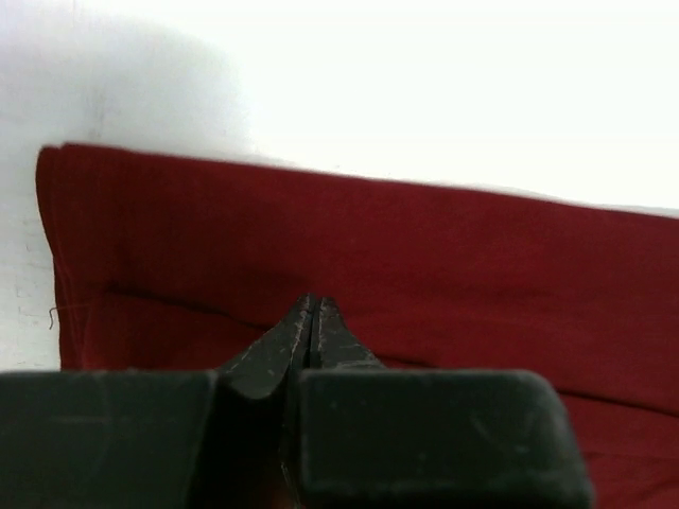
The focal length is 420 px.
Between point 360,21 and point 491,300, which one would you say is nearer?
point 360,21

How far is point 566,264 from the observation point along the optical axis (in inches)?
7.10

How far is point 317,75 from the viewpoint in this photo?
143mm

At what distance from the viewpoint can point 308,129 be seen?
0.15m

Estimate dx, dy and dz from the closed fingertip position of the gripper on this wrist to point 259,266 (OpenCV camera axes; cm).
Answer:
(-2.2, -1.4, 0.8)

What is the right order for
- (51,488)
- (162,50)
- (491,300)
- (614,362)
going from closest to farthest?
(51,488) → (162,50) → (491,300) → (614,362)

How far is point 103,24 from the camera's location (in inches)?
5.00

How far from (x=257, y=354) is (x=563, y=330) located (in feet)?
0.52

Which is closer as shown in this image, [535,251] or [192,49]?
[192,49]

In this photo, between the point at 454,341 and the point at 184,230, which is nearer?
the point at 184,230

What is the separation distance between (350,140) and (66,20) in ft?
0.32

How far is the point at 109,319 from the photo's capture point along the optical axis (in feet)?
0.50

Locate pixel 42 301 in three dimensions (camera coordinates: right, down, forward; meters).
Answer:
(-0.105, 0.016, 0.149)

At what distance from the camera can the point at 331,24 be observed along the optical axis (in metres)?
0.14

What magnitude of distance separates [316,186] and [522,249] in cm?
9.2

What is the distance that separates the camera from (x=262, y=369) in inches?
3.23

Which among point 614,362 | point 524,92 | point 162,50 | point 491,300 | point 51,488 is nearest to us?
point 51,488

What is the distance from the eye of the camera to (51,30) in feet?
0.41

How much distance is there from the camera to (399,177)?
0.16 metres

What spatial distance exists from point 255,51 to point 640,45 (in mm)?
148

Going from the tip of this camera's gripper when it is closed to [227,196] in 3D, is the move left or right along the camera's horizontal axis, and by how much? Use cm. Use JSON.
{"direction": "left", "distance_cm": 3.1}

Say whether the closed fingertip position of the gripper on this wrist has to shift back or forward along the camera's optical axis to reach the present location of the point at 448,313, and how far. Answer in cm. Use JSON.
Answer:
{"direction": "forward", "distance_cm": 2.9}

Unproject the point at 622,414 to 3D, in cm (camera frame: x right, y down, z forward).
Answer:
(14.9, 8.0, 21.1)

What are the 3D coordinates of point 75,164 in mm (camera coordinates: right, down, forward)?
(-84, -31, 135)

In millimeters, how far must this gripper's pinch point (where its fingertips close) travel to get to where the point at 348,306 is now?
25

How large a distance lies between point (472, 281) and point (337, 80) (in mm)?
97

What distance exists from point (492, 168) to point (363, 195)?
0.05 meters
